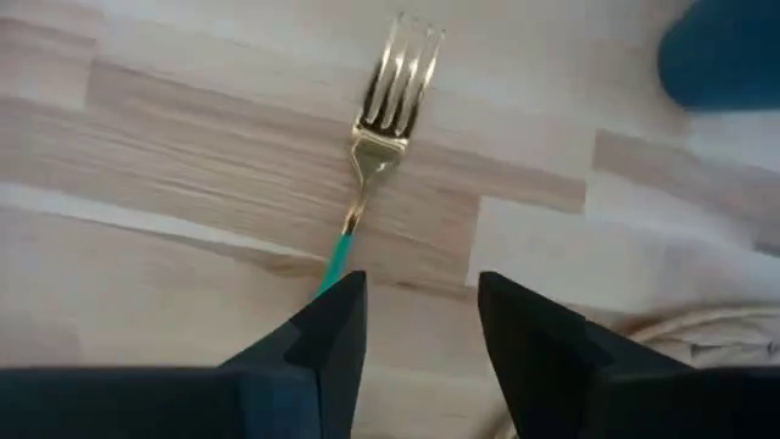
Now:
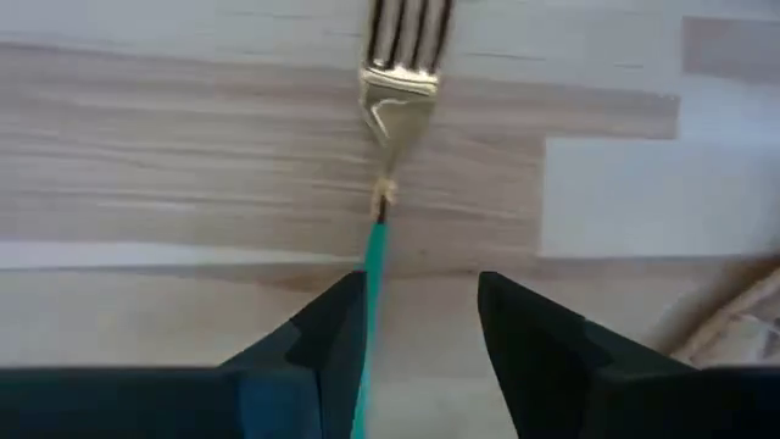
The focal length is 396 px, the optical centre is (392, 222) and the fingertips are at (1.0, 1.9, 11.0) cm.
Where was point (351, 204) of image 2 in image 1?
[326, 217]
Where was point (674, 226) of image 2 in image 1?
[574, 279]
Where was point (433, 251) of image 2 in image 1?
[384, 265]
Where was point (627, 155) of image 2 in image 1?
[542, 220]
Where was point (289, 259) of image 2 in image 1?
[273, 249]
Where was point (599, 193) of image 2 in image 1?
[517, 244]
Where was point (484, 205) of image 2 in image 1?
[427, 237]
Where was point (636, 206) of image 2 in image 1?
[545, 260]
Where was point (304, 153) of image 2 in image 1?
[300, 174]
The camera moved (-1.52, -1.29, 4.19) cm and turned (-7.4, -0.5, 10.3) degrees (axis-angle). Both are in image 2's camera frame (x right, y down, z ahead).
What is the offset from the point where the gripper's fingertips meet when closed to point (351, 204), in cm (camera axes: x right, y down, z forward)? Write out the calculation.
In image 1: (326, 217)
Lens distortion: small
Without the rotation = (326, 217) rotated by (7.4, 0.5, -10.3) degrees = (325, 178)
Parallax in x = 325 - 351 = -26 px
Pixels from centre = 325 - 392 = -67 px
Depth = (focal length * move right - pixels from centre * move ahead) / parallax = (396 * (-1.52) - (-67) * 4.19) / (-26) = (-601.92 - (-280.73)) / (-26) = -321.19 / (-26) = 12.4 cm
Right of the camera = (x - centre x) * depth / focal length = (351 - 392) * 12.4 / 396 = -1.3 cm
Down from the camera = (y - centre y) * depth / focal length = (204 - 222) * 12.4 / 396 = -0.6 cm
From the fingertips = (right, down, depth) - fingertips = (-1.3, -0.6, 12.4) - (1.0, 1.9, 11.0) = (-2.3, -2.5, 1.4) cm
Is that point where the fingertips would close? no
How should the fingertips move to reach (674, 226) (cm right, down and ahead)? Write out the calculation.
In image 1: (574, 279)
Lens distortion: small
Without the rotation = (574, 279) rotated by (7.4, 0.5, -10.3) degrees = (580, 194)
Parallax in x = 580 - 674 = -94 px
Pixels from centre = 580 - 392 = 188 px
Depth = (focal length * move right - pixels from centre * move ahead) / parallax = (396 * (-1.52) - 188 * 4.19) / (-94) = (-601.92 - 787.72) / (-94) = -1389.64 / (-94) = 14.8 cm
Right of the camera: about 10.7 cm
Down from the camera: about 0.1 cm
From the fingertips = (right, down, depth) - fingertips = (10.7, 0.1, 14.8) - (1.0, 1.9, 11.0) = (9.7, -1.8, 3.8) cm
Is that point where the fingertips would close? no
